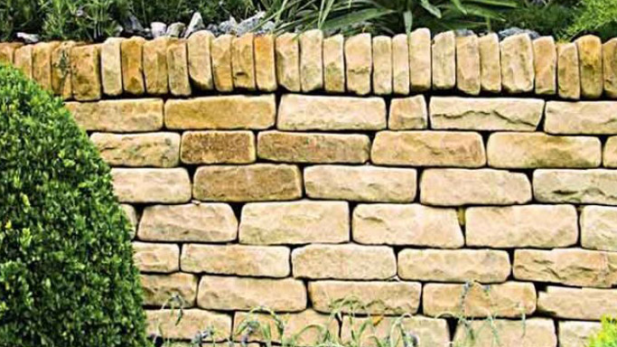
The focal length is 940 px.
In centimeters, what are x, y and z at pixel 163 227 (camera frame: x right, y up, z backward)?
(-48, -18, -315)

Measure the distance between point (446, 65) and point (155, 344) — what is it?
133 cm

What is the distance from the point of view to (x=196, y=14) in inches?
141

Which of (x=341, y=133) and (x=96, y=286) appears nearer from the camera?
(x=96, y=286)

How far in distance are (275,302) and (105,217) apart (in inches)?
32.3

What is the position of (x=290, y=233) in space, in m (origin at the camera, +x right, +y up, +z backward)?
(-0.06, -0.19, -3.07)

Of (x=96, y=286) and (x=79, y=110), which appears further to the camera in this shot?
(x=79, y=110)

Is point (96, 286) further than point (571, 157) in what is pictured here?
No

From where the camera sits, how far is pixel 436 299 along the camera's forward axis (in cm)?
304

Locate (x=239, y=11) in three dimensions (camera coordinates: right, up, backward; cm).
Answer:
(-28, 67, -385)

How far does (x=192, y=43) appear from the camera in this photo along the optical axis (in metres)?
3.06

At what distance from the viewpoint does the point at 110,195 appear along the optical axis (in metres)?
2.59

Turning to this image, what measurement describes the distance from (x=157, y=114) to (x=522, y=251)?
1.26 metres

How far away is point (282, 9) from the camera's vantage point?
315 centimetres

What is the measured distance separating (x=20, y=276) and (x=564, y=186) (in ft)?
5.40

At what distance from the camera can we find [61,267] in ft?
7.70

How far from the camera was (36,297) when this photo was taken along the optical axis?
232 cm

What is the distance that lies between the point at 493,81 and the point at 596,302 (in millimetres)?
772

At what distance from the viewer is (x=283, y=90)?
120 inches

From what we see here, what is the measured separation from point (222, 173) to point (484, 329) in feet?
3.22

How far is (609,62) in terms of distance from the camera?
2.89 m
